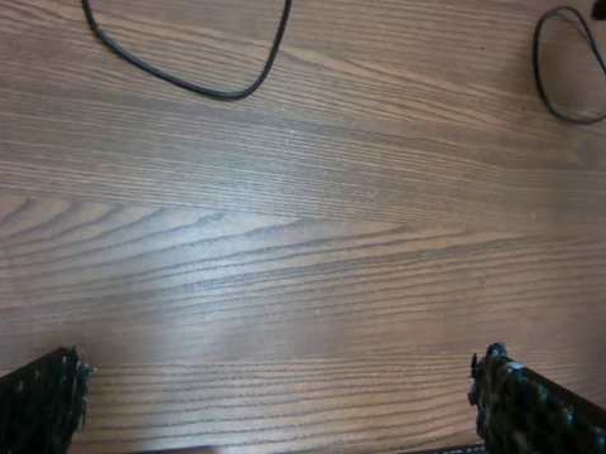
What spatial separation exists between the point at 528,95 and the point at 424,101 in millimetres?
147

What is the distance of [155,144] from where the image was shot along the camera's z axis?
33.0 centimetres

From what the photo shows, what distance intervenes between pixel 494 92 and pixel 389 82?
0.135m

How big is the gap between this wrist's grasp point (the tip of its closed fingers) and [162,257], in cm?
24.8

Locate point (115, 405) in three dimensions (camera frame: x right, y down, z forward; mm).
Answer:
(-138, 131, 293)

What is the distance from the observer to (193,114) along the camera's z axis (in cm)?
34.4

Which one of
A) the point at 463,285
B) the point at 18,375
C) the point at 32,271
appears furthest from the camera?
the point at 463,285

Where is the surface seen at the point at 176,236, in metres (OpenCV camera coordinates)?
(-0.102, 0.008, 0.325)

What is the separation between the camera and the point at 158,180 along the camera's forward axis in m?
0.326

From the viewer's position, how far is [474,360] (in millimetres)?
402

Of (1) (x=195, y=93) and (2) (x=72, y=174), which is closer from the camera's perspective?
(2) (x=72, y=174)

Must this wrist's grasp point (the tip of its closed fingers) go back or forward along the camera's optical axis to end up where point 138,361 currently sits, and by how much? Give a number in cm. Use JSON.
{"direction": "forward", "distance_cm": 20.8}

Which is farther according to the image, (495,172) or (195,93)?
(495,172)

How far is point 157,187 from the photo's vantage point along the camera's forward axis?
325mm

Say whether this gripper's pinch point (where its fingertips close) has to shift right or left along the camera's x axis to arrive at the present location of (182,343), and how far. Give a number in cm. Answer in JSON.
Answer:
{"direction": "left", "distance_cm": 8.9}

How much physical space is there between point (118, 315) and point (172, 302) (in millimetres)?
41

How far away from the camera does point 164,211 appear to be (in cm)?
32.5

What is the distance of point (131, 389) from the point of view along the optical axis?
299mm

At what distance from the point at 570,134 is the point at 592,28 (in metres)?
0.163

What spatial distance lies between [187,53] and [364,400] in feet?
1.113

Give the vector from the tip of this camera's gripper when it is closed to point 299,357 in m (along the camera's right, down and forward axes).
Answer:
(0.002, 0.077, 0.251)

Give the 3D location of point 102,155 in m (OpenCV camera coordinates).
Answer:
(-0.157, -0.056, 0.314)

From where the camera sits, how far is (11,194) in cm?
28.8

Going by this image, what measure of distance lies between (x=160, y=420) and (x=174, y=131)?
22.8 centimetres

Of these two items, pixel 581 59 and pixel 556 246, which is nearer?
pixel 556 246

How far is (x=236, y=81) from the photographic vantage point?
36.2cm

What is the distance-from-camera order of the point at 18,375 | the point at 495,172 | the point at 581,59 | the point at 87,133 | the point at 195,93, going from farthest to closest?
the point at 581,59
the point at 495,172
the point at 195,93
the point at 87,133
the point at 18,375
